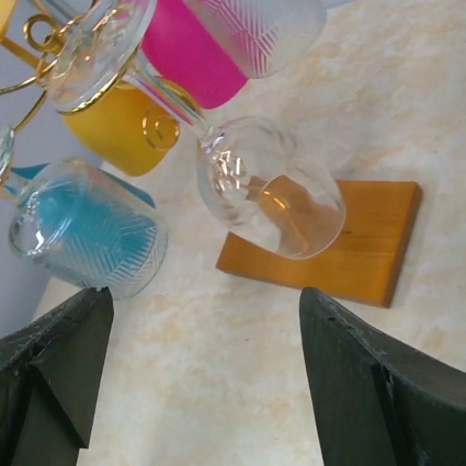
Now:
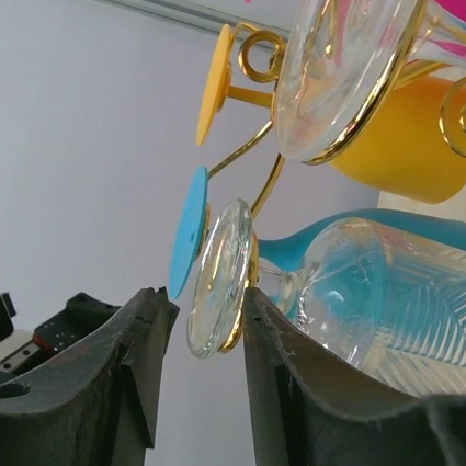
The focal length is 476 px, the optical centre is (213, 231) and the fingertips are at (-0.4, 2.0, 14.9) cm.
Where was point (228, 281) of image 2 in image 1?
out of view
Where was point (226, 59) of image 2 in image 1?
[8, 18]
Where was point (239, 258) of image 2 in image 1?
[1, 162]
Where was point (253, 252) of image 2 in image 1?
[9, 162]
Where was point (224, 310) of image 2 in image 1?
out of view
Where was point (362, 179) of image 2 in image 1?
[90, 145]
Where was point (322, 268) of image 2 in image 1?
[49, 182]
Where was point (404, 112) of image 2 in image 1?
[126, 106]
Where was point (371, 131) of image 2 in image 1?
[103, 110]
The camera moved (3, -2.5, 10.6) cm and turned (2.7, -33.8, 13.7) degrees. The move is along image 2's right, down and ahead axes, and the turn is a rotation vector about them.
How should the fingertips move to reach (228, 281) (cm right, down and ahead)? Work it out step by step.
Same point in image 1: out of view, so can't triangulate
Depth by eye ≈ 16.1 cm
Right of the camera = (x - centre x) · depth / focal length = (228 - 213) · 16.1 / 476 = 0.5 cm
Down from the camera = (y - centre y) · depth / focal length = (281 - 231) · 16.1 / 476 = 1.7 cm
From the fingertips = (right, down, depth) - fingertips = (0.5, 1.7, 16.1) - (-0.4, 2.0, 14.9) = (0.9, -0.3, 1.2) cm
If I closed now, would that point be between the fingertips? maybe
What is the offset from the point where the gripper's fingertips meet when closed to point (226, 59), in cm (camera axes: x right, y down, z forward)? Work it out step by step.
Same point in image 1: (8, 18)
Lens distortion: small
Without the rotation = (8, 18) rotated by (-2.7, 33.8, -13.7) degrees = (262, 79)
Disparity in x = 262 - 226 = 36 px
Pixels from centre = 262 - 213 = 49 px
Depth = (focal length · move right - pixels from centre · move ahead) / disparity = (476 · 3 - 49 · 10.6) / 36 = (1428 - 519.4) / 36 = 908.6 / 36 = 25.2 cm
Right of the camera = (x - centre x) · depth / focal length = (226 - 213) · 25.2 / 476 = 0.7 cm
Down from the camera = (y - centre y) · depth / focal length = (59 - 231) · 25.2 / 476 = -9.1 cm
From the fingertips = (right, down, depth) - fingertips = (0.7, -9.1, 25.2) - (-0.4, 2.0, 14.9) = (1.1, -11.1, 10.3) cm
If I closed now, would that point be between the fingertips? no
